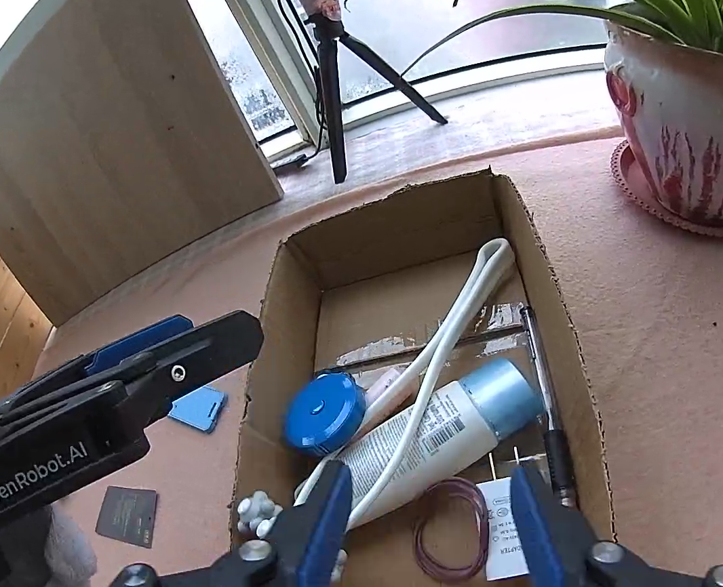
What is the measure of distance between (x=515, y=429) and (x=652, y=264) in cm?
16.2

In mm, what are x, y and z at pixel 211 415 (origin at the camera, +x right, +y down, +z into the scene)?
(-124, 94, 315)

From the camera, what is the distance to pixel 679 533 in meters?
0.135

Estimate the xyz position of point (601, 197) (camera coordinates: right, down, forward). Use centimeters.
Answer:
(19.1, -8.6, 29.7)

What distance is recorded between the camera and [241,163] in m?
0.478

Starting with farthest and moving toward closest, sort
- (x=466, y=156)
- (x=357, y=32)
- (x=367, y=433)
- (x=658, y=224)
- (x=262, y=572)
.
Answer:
(x=357, y=32), (x=466, y=156), (x=658, y=224), (x=367, y=433), (x=262, y=572)

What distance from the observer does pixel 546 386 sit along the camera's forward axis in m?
0.208

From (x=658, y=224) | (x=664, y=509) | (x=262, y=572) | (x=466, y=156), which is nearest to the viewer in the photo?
(x=262, y=572)

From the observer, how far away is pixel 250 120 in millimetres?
593

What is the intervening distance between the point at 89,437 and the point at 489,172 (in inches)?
10.28

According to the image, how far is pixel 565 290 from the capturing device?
0.257 m

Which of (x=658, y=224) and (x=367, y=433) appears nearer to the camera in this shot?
(x=367, y=433)

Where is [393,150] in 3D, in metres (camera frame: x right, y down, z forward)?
(0.033, -0.171, 0.478)

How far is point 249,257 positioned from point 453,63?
1.242ft

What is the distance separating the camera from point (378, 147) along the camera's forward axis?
496 millimetres

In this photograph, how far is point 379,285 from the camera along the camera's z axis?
0.322m

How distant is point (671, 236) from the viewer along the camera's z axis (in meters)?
0.246

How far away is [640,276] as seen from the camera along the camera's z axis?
0.778 ft

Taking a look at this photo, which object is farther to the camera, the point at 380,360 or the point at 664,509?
the point at 380,360

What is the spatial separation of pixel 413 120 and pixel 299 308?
13.21 inches

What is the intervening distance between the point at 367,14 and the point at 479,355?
479 millimetres

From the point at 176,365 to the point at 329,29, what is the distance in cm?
40.5

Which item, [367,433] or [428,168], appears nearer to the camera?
[367,433]
